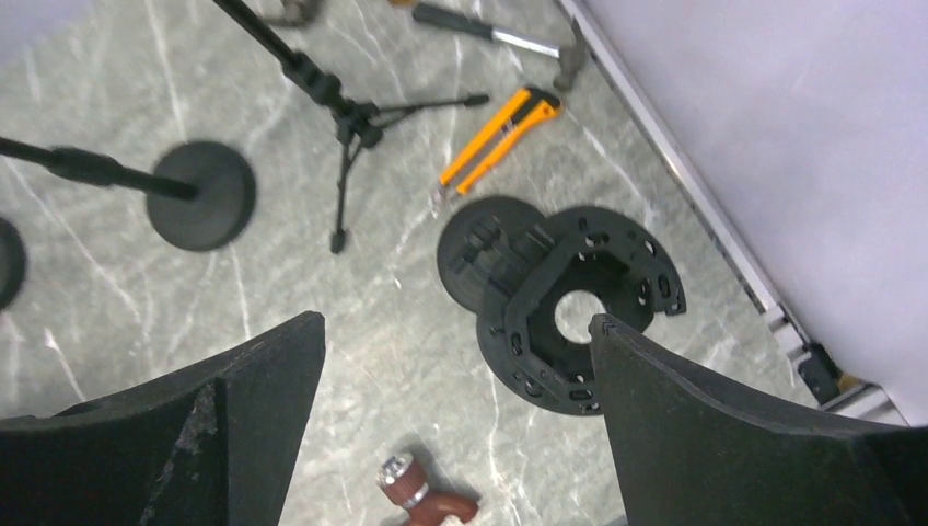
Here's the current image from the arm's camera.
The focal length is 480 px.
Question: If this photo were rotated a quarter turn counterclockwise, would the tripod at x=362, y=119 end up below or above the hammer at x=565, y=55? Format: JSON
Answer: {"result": "below"}

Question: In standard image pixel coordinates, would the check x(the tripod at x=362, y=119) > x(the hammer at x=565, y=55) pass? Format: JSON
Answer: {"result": "no"}

